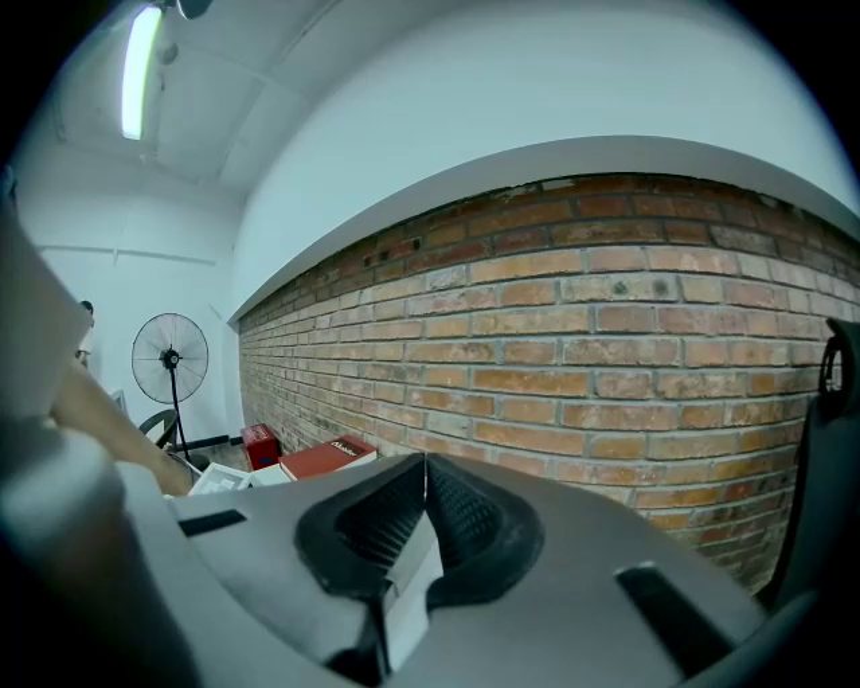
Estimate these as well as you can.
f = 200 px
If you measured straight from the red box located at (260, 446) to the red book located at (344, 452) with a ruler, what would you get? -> I'd say 93.1 cm.
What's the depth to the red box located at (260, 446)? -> Its depth is about 94.1 cm.
